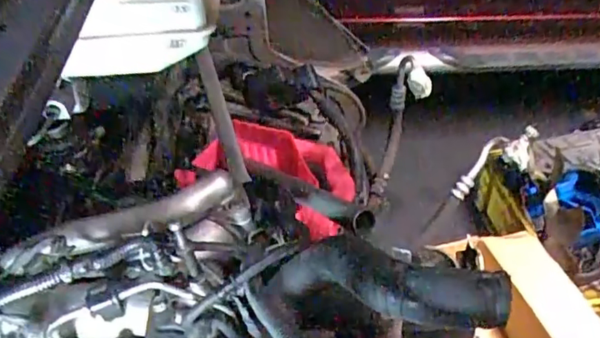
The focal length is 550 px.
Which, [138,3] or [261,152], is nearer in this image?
[138,3]

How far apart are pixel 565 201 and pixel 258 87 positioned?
3.261ft

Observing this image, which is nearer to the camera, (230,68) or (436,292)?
(436,292)

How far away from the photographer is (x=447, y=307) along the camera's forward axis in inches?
15.98

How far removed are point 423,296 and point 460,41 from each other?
5.541 feet

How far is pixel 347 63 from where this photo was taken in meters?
1.17

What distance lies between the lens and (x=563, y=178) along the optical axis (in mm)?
1556

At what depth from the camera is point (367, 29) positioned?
1810mm

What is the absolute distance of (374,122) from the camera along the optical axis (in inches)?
40.44

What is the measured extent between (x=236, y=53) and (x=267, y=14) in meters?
0.09

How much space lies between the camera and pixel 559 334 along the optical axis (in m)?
1.26

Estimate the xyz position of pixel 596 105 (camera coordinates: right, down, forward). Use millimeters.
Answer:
(1171, -249, 2140)

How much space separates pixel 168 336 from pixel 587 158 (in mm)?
1492

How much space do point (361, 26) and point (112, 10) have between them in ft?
4.71

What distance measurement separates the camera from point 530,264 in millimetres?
1387

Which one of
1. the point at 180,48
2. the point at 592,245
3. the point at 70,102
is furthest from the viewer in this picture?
the point at 592,245

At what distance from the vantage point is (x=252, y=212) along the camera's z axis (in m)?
0.55

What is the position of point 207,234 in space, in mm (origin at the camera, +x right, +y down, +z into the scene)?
(-88, 63, 536)

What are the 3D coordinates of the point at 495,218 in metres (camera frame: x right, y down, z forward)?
(0.590, 0.149, 1.649)

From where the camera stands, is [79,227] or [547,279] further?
[547,279]

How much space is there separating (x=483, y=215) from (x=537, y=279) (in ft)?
1.04

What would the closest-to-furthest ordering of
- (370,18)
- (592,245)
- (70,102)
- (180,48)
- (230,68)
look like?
(180,48) → (70,102) → (230,68) → (592,245) → (370,18)

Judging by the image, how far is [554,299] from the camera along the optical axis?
1.32 m
